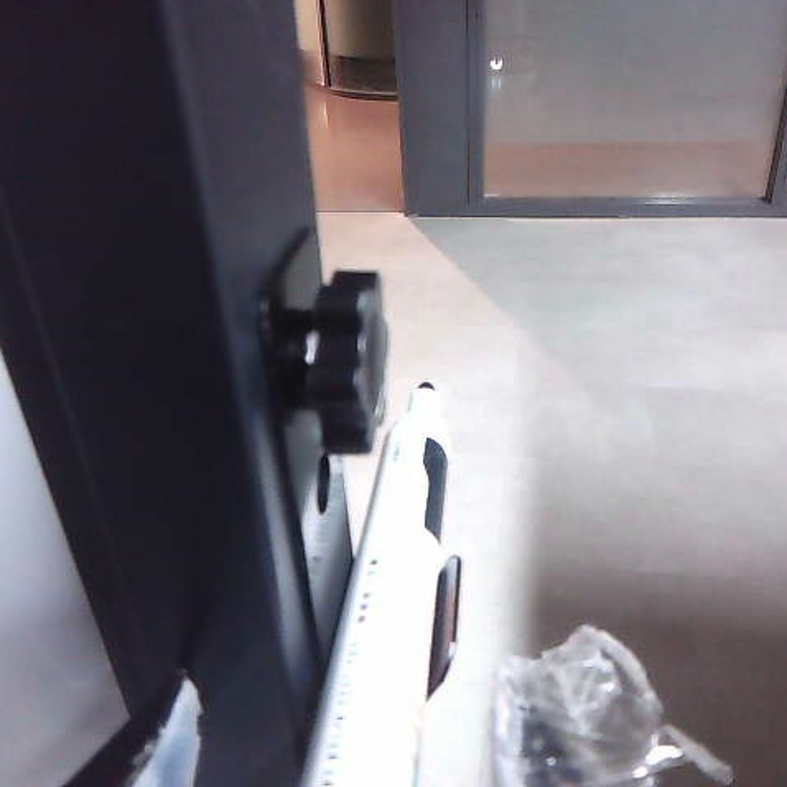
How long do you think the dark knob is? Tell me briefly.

Roughly 2.3 centimetres.

